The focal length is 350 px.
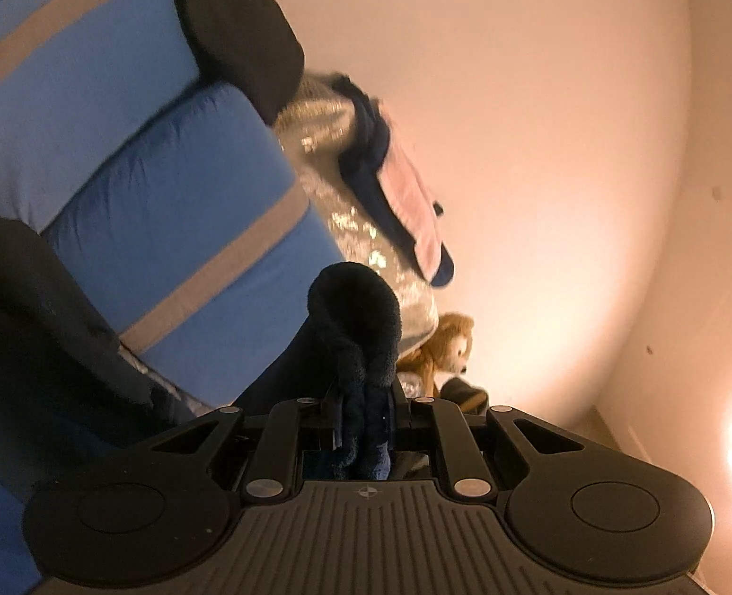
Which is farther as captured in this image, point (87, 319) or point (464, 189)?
point (464, 189)

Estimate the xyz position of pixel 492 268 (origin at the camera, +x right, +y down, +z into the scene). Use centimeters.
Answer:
(40.5, -9.5, 106.8)

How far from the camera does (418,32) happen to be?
554mm

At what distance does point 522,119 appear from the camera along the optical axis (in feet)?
2.46

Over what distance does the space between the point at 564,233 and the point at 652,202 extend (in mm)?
654

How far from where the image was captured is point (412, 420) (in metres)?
0.10

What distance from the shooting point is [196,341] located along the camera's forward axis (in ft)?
1.41

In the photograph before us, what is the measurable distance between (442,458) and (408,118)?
29.56 inches

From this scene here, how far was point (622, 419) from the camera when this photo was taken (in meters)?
2.48

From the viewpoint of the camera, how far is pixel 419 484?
0.201 ft

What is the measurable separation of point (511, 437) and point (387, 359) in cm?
5.7

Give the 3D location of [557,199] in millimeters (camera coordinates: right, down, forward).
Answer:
(612, -317, 965)

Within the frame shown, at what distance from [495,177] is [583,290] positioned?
87.5 centimetres

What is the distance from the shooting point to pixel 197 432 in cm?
7.9

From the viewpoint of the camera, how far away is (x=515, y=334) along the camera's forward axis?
1.39 meters

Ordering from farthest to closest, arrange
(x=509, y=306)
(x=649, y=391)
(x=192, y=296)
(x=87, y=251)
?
1. (x=649, y=391)
2. (x=509, y=306)
3. (x=192, y=296)
4. (x=87, y=251)

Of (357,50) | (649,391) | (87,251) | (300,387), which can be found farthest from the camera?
(649,391)

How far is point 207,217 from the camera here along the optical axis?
1.187 ft

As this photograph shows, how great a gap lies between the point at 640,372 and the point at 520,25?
8.668ft

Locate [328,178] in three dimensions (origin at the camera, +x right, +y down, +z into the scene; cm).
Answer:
(-5.9, -18.9, 52.9)

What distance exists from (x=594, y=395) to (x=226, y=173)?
349.0cm

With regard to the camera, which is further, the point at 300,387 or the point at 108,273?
the point at 108,273

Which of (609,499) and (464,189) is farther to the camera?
(464,189)
